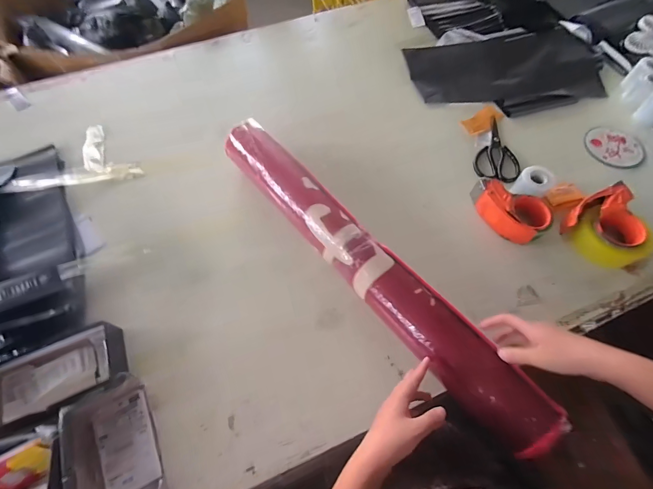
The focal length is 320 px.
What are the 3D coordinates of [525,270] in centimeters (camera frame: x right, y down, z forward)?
(40.3, 5.3, 64.5)

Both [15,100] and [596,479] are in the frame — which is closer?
[596,479]

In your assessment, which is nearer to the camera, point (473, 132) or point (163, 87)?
point (473, 132)

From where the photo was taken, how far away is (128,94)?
0.916 meters

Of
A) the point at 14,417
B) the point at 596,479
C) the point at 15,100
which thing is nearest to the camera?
the point at 14,417

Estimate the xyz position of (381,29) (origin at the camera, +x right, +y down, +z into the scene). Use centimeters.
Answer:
(17.9, -69.6, 103.1)

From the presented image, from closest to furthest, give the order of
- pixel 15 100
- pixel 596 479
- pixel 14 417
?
1. pixel 14 417
2. pixel 596 479
3. pixel 15 100

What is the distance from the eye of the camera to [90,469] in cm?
48.0

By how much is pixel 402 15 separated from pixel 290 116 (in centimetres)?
55.5

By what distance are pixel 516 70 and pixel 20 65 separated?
156.2 centimetres

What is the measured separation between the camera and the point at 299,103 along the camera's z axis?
96.1 centimetres

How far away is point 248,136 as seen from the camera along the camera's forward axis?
69.4 centimetres

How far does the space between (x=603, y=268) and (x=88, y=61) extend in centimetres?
153.4

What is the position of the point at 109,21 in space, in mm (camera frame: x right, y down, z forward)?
(-821, -843, 1204)

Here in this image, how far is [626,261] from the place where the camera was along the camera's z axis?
0.613m

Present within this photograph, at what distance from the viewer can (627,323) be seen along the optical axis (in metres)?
1.047

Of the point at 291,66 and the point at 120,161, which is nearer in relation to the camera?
the point at 120,161

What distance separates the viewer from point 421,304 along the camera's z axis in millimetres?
517

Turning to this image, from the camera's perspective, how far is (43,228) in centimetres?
69.0

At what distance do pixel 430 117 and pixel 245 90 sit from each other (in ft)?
1.876

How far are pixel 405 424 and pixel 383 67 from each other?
3.096 ft

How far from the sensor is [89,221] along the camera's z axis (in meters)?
0.721

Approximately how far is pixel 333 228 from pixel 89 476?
0.536 meters
